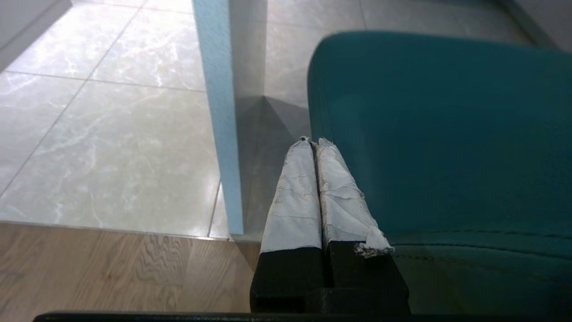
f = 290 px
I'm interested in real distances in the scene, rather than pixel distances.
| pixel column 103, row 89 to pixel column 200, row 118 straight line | 42.4 cm |
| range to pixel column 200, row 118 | 110.9 cm |
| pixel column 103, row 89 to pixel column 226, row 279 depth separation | 36.8 cm |
